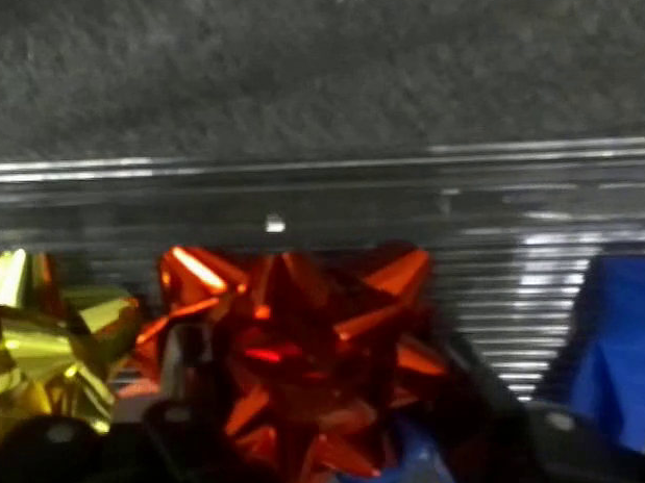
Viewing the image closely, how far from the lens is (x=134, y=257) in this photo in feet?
0.547

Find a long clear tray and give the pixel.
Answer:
[144,179]

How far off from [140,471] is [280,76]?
0.267 ft

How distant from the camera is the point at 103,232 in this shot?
0.537 ft

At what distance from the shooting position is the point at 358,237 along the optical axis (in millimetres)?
170

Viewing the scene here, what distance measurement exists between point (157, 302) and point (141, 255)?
1.2 centimetres

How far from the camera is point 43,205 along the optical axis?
0.160 meters

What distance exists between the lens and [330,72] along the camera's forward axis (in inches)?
6.07

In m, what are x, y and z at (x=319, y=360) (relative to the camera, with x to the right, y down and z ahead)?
(-0.001, 0.023, 0.146)

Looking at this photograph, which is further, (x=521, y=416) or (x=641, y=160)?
(x=641, y=160)

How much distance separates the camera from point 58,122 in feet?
0.500

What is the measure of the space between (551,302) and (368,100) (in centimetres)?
6.3

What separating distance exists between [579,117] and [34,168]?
0.362 feet

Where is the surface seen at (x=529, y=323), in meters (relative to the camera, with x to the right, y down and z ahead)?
(0.046, 0.019, 0.182)

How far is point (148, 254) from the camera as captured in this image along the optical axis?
167mm

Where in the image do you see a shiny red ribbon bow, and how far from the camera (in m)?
[289,324], 0.148 m

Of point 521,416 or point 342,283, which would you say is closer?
point 521,416

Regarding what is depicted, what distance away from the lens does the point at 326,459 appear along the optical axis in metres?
0.145

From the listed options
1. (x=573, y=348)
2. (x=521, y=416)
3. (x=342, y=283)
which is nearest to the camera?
(x=521, y=416)
